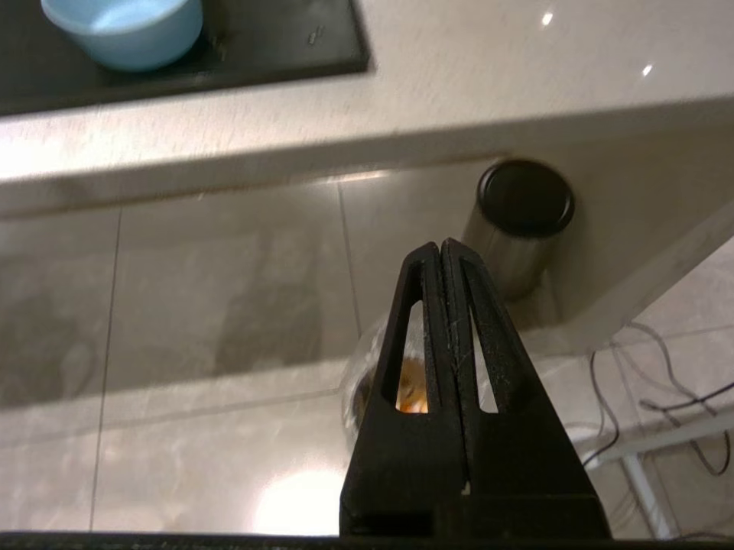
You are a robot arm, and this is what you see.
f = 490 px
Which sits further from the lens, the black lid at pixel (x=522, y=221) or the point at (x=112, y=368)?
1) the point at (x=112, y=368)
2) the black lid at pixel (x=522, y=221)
1) the point at (x=112, y=368)
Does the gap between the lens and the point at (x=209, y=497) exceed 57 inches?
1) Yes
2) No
2) No
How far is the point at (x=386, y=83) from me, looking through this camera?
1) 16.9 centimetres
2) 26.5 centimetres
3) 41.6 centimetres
3) 41.6 centimetres
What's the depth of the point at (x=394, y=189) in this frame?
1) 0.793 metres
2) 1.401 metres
2) 1.401 metres
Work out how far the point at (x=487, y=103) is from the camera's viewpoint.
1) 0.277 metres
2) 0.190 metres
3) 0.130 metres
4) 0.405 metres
4) 0.405 metres
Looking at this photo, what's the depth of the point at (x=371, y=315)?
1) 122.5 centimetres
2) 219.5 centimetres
1) 122.5 centimetres
